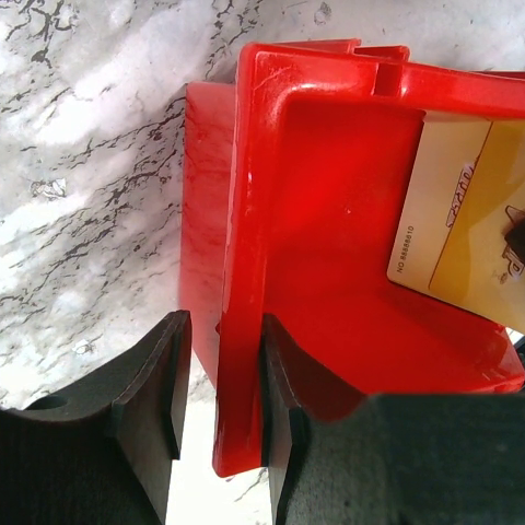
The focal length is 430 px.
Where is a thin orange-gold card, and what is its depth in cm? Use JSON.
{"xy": [450, 148], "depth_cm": 19.3}
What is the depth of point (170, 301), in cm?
19.1
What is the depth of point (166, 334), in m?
0.117
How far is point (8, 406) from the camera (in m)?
0.180
